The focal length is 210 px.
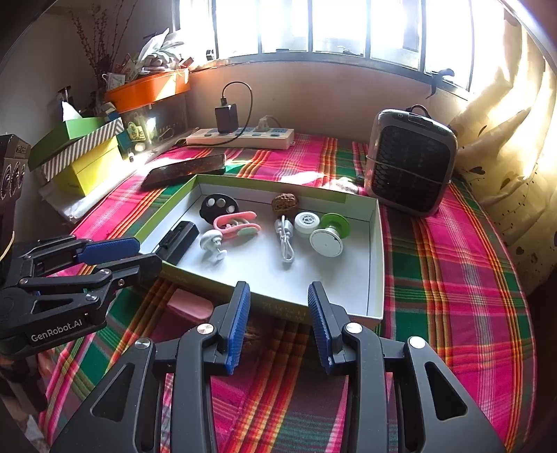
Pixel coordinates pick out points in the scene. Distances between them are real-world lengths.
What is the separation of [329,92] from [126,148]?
2.010ft

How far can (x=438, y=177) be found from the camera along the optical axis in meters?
0.201

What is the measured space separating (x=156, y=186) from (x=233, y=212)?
190 mm

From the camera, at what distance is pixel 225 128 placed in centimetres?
44.5

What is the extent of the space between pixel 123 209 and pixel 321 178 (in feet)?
1.105

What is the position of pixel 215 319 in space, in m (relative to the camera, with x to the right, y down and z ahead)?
(-0.027, 0.037, 0.087)

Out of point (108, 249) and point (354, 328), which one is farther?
point (108, 249)

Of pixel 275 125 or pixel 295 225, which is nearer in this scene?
pixel 295 225

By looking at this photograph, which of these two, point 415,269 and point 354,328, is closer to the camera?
point 354,328

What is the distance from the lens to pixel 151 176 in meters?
0.349

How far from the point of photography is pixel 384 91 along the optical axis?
377 millimetres

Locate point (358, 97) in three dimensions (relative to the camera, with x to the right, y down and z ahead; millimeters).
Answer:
(198, -330, 417)

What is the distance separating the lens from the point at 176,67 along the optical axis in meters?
0.417

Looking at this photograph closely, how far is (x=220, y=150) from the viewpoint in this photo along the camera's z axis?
0.443 metres

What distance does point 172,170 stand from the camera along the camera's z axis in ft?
1.169

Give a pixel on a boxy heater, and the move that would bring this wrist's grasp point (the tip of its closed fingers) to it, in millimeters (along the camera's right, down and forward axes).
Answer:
(411, 162), offset (163, -124, 85)

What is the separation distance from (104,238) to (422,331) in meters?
0.410

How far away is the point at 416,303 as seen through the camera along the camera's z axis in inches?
6.63
